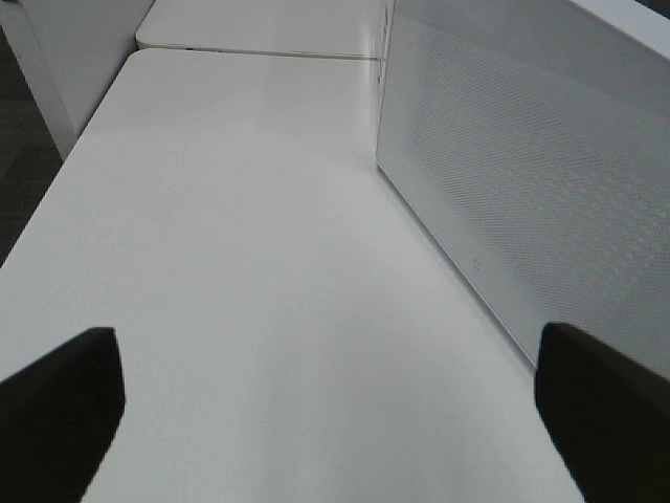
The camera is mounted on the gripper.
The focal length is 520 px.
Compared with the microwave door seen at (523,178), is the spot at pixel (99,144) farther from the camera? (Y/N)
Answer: Y
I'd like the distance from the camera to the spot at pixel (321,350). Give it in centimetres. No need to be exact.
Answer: The spot at pixel (321,350) sits about 39 centimetres away.
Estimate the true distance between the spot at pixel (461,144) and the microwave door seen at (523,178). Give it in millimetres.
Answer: Straight line: 66 millimetres.
